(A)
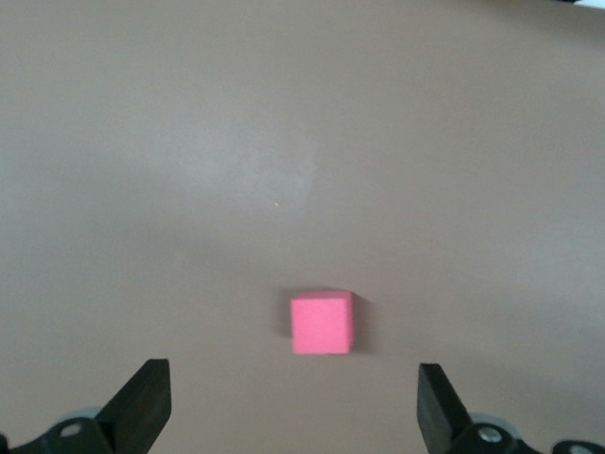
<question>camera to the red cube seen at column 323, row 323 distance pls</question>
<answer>Approx. 45.2 cm.</answer>
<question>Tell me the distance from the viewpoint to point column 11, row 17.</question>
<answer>Approx. 62.2 cm.</answer>
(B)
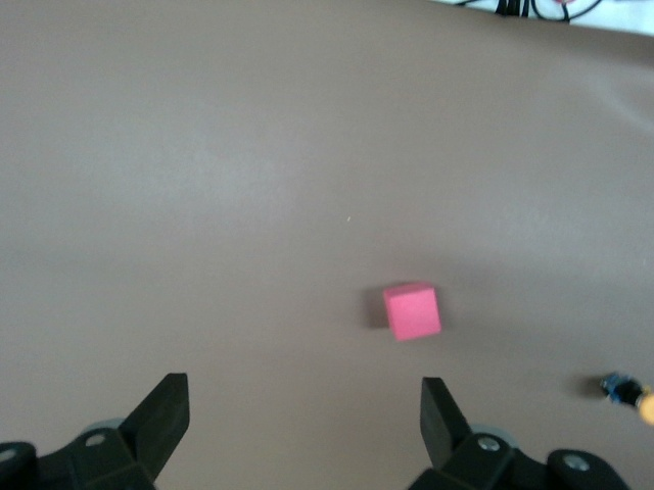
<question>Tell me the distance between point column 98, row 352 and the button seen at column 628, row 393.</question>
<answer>Approx. 76.6 cm.</answer>
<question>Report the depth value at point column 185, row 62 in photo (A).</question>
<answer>Approx. 56.0 cm.</answer>
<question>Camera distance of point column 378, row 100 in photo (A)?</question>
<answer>Approx. 50.3 cm.</answer>
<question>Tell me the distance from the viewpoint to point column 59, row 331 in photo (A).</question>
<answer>Approx. 59.6 cm.</answer>
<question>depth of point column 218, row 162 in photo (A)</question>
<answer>Approx. 54.8 cm.</answer>
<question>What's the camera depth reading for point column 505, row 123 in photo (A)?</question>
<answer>Approx. 47.0 cm.</answer>
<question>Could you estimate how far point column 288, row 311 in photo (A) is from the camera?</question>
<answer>Approx. 52.3 cm.</answer>
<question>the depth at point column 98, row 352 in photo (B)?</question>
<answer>Approx. 58.8 cm.</answer>
